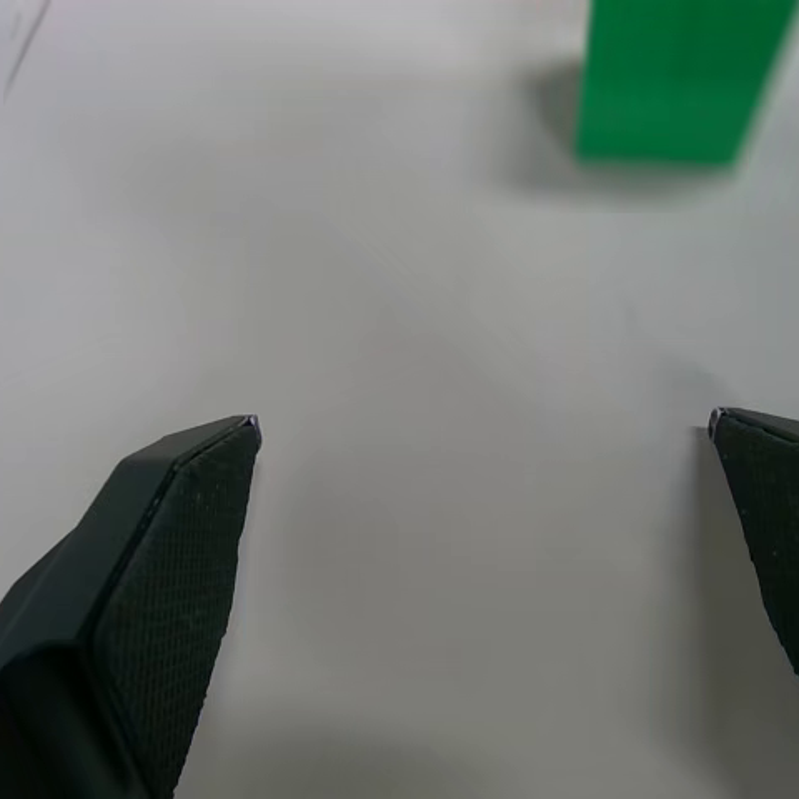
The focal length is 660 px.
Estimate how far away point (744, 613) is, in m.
0.090
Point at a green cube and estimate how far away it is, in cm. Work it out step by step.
Location: (679, 70)
Opposite edges: (585, 74), (766, 82)
Size in pixels = √((766 − 585)² + (82 − 74)²) = 181 px
Real size ≈ 2.8 cm
Distance = focal length × real size / size in pixels = 660 × 2.8 / 181 = 10.2 cm
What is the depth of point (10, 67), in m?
0.168
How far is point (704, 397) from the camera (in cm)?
10.3
